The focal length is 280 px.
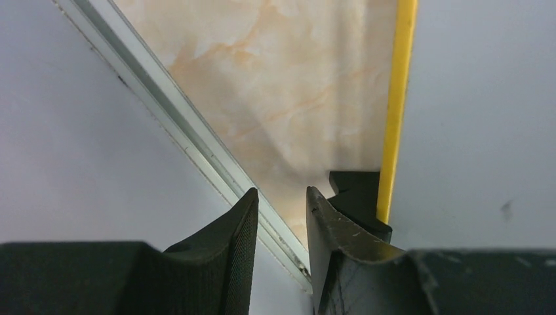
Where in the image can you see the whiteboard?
(472, 98)

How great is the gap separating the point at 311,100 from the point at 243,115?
33 millimetres

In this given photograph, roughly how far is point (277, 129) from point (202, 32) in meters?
0.053

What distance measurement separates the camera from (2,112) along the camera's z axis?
0.115 meters

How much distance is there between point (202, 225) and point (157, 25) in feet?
0.442

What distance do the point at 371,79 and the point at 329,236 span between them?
0.229 feet

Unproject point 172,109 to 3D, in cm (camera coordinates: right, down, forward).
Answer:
(-7.2, -3.1, 18.3)

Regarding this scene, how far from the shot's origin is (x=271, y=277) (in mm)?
244

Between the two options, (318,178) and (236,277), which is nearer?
(236,277)

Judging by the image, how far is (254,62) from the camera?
121 mm

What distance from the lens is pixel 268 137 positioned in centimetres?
14.1

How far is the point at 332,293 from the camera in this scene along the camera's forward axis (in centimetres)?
7.1

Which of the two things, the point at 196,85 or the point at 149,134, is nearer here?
the point at 196,85

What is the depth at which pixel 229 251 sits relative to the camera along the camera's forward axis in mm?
70

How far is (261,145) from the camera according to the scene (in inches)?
5.67

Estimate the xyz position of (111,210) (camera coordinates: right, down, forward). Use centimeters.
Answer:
(-8.8, 2.7, 14.5)

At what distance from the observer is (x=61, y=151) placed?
0.426 ft

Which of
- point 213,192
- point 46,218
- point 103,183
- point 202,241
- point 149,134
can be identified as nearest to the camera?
point 202,241
